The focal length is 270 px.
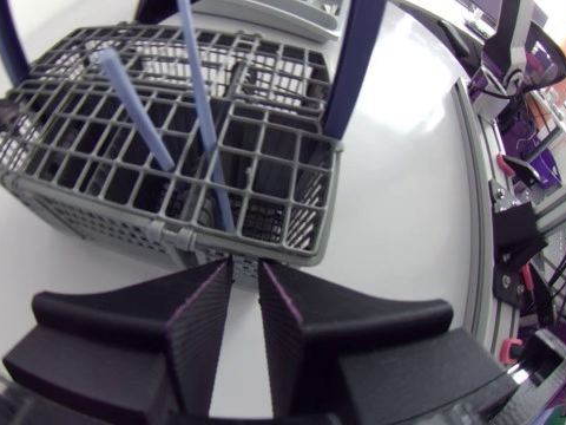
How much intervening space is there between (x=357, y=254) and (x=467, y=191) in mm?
220

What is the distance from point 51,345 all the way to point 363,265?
239mm

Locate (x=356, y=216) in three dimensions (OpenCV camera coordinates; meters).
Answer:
(0.073, 0.005, 0.258)

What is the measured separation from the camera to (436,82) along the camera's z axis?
1.433 feet

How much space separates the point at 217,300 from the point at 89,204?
74 millimetres

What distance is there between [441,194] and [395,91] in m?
0.184

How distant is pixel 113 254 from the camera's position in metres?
0.191

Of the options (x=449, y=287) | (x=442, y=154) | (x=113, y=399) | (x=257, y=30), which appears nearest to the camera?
(x=113, y=399)

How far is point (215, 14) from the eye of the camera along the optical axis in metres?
0.366

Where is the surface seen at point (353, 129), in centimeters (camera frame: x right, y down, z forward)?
(8.7, -9.9, 30.8)

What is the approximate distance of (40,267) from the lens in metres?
0.164

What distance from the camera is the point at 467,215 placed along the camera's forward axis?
300 millimetres

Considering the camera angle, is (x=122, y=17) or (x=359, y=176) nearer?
(x=359, y=176)

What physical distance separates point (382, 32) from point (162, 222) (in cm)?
63.0

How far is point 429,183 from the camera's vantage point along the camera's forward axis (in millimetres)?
303

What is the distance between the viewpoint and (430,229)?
27.3cm

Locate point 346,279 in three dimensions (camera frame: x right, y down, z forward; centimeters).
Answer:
(5.7, 5.9, 22.9)

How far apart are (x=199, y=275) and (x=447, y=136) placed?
1.407 ft

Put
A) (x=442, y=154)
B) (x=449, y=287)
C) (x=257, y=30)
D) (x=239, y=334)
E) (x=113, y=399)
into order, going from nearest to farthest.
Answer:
(x=113, y=399)
(x=239, y=334)
(x=449, y=287)
(x=442, y=154)
(x=257, y=30)

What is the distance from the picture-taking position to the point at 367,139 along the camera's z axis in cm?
30.6

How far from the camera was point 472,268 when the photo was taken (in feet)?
0.861

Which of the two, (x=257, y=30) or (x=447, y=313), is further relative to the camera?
(x=257, y=30)
